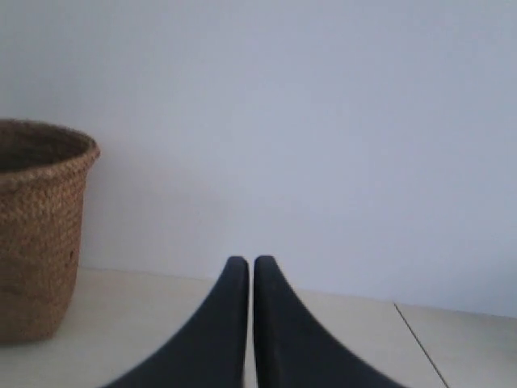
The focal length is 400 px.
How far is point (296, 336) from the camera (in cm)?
7.5
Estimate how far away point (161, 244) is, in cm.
67.5
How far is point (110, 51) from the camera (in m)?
0.567
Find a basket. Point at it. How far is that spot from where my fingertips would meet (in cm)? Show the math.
Where the fingertips would meet: at (255, 281), depth ≈ 12.0 cm
Basket: at (36, 230), depth ≈ 46.3 cm
Forward = object depth − fingertip depth = 46.3 − 12.0 = 34.3 cm
Right of the fingertips ≈ -25.3 cm
Down from the fingertips ≈ 3.2 cm
Straight-line distance = √(forward² + right² + down²) = √(34.3² + (-25.3)² + 3.2²) = 42.7 cm
